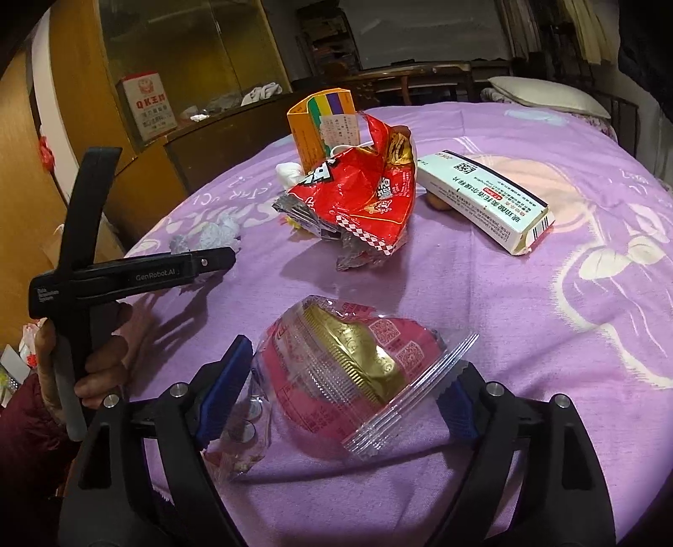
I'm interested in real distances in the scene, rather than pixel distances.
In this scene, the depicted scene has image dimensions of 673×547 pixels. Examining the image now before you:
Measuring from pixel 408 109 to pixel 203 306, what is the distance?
27.11 inches

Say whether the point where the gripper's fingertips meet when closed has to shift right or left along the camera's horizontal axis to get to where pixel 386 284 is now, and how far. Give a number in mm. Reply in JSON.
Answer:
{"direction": "right", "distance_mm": 27}

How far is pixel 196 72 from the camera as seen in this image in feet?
2.170

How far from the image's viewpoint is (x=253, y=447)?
8.8cm

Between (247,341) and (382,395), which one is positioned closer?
(382,395)

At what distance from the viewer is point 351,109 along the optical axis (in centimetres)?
21.4

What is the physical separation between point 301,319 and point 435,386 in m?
0.049

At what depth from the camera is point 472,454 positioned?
67 mm

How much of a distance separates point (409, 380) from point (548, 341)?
0.077 meters

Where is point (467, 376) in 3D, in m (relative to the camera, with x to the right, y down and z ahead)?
(0.044, 0.037, 0.075)

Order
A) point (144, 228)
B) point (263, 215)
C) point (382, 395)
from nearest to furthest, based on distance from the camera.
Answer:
point (382, 395) < point (263, 215) < point (144, 228)

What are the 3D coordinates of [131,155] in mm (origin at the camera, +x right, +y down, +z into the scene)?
(-547, -301, 476)

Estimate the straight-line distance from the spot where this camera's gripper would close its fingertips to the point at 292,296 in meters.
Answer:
0.046

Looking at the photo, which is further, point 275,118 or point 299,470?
point 275,118

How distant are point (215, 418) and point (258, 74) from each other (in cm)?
153.5

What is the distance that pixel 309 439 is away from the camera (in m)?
0.087

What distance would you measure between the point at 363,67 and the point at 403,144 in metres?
3.390

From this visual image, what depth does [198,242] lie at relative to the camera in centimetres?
27.1

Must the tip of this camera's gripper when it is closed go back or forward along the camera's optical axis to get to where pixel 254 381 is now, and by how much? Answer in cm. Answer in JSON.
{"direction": "back", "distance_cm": 1.9}

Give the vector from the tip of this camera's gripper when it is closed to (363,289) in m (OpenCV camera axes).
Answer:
(0.014, -0.025, 0.018)

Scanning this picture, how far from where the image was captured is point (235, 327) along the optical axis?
0.505 feet

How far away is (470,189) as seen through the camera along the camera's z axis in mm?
147

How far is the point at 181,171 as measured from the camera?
1.661 ft

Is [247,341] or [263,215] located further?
[263,215]

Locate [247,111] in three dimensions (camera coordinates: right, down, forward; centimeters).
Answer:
(-30.3, -53.2, 71.9)

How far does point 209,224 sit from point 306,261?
0.171m

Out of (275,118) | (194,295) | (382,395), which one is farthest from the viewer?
(275,118)
